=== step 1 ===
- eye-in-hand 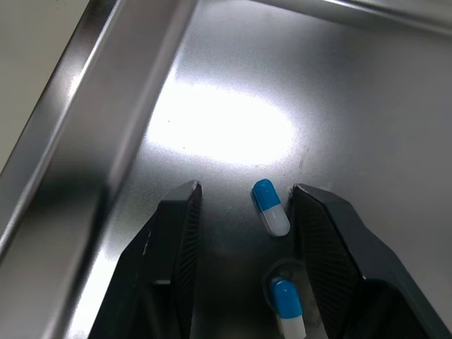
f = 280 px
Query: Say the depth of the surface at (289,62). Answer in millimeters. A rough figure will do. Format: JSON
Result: {"estimate_mm": 120}
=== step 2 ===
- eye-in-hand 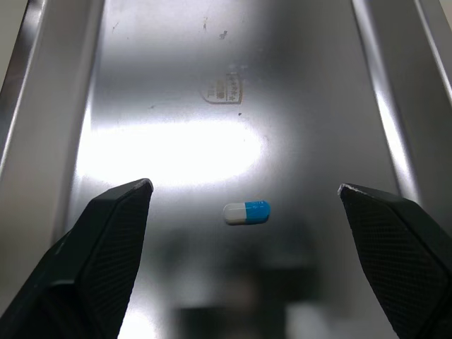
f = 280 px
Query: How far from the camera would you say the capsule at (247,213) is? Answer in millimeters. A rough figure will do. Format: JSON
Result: {"estimate_mm": 124}
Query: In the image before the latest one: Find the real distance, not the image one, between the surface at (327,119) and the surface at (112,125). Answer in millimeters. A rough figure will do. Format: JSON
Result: {"estimate_mm": 86}
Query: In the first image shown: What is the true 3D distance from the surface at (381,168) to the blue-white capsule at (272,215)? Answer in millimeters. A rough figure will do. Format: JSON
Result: {"estimate_mm": 50}
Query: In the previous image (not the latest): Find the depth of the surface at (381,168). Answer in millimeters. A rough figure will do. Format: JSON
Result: {"estimate_mm": 111}
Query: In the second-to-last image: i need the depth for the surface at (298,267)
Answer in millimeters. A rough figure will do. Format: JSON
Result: {"estimate_mm": 100}
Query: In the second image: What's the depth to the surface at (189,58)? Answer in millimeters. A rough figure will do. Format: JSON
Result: {"estimate_mm": 157}
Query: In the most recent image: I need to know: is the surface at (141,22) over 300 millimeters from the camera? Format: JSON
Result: {"estimate": false}
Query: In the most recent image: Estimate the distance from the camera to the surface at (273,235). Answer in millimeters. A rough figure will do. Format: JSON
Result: {"estimate_mm": 123}
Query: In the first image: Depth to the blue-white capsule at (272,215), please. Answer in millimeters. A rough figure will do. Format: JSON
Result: {"estimate_mm": 102}
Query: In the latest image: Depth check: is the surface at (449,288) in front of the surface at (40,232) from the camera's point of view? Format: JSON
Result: {"estimate": true}
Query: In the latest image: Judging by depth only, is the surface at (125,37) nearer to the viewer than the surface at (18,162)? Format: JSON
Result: {"estimate": false}
